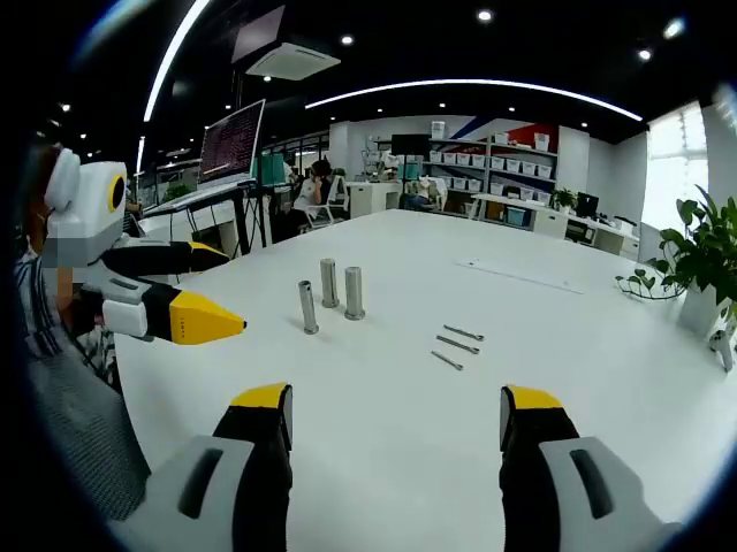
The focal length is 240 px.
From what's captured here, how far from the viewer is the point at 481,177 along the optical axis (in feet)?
13.584

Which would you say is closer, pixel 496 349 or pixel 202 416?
pixel 202 416

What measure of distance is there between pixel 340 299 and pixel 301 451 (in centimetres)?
21.4

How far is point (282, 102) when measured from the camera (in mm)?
1354

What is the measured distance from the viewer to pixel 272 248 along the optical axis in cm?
52.4

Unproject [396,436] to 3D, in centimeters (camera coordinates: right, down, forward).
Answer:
(1.0, 11.2, 15.1)

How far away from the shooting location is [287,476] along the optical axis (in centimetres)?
8.2

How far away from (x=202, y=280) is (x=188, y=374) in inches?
10.64

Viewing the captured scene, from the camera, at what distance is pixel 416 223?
2.300ft

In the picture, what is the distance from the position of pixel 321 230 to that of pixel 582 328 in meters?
0.629

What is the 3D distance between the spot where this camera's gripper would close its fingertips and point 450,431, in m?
0.072

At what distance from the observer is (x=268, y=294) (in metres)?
0.335

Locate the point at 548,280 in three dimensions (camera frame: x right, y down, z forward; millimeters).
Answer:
(300, -2, 370)

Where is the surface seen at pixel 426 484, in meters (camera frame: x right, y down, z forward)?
(0.028, 0.131, 0.114)

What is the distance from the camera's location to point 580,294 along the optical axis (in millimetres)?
318

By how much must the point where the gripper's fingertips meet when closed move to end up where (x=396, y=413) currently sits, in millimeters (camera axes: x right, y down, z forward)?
(7, 41, 44)

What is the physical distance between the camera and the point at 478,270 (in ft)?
1.324

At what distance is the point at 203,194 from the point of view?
0.424 meters

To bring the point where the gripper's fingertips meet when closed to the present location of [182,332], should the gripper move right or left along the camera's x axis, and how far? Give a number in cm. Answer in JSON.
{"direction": "left", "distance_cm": 10.3}

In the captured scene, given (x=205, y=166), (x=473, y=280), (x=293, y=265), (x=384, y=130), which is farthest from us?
(x=384, y=130)

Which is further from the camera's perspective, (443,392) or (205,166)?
(205,166)

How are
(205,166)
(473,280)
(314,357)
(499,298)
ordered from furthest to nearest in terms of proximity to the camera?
(205,166), (473,280), (499,298), (314,357)

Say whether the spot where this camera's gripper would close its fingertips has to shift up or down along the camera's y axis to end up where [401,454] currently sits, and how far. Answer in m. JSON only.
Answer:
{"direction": "down", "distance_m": 0.058}

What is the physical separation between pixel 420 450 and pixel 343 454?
0.176 feet

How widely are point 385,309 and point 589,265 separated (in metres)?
0.527

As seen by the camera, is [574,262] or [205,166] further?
[205,166]

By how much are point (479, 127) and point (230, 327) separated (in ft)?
17.450
